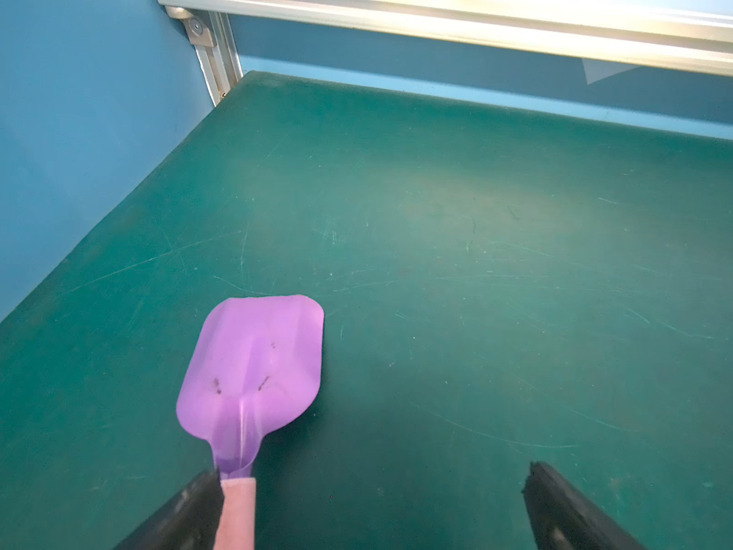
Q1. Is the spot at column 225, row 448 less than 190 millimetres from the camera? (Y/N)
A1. Y

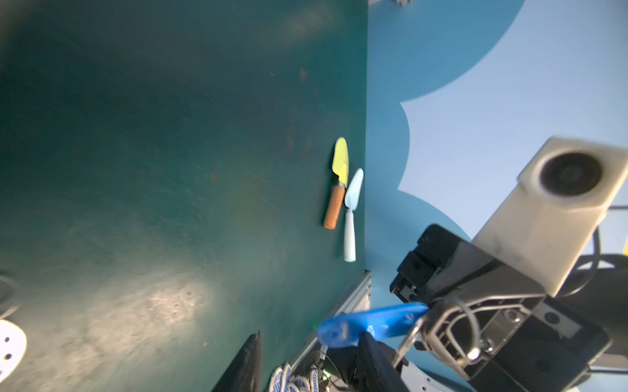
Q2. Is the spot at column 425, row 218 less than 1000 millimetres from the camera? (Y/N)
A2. Y

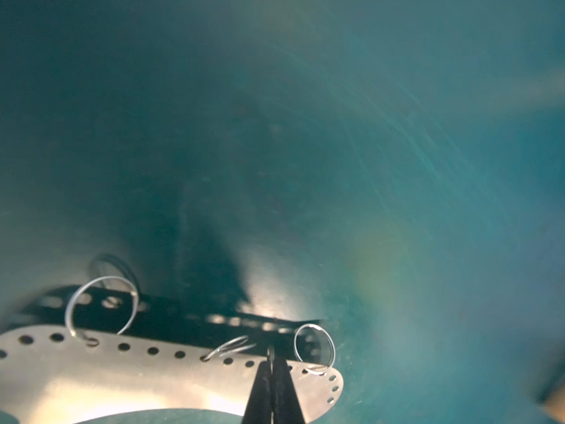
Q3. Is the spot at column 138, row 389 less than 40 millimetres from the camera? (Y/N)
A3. N

